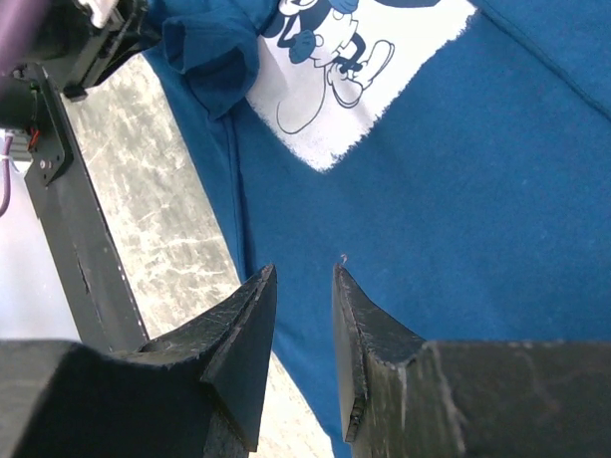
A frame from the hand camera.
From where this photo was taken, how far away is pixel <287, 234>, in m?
0.296
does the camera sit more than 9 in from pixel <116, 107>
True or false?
true
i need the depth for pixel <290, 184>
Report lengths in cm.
29.2
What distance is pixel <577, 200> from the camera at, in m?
0.193
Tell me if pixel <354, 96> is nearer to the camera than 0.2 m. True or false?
false
